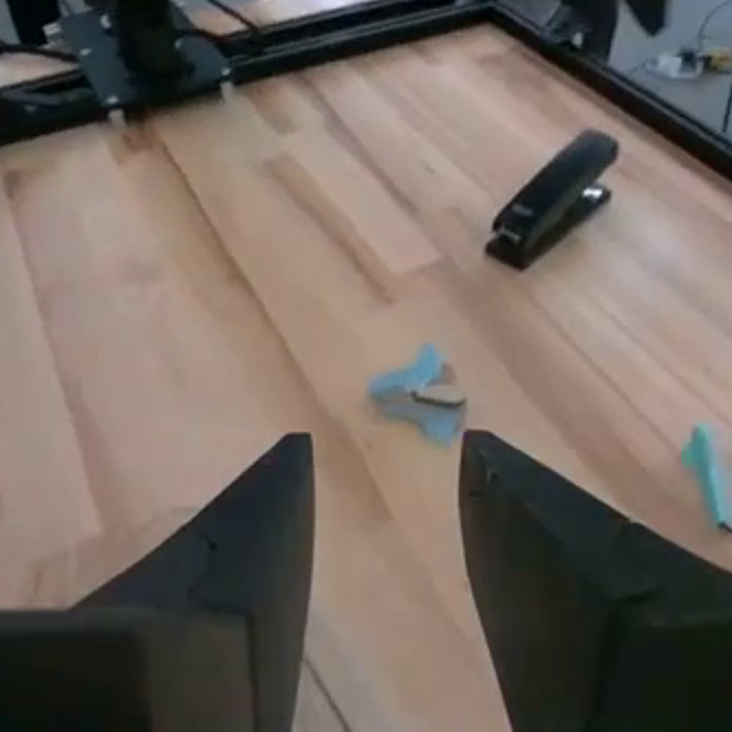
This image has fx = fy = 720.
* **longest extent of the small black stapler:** 121 mm
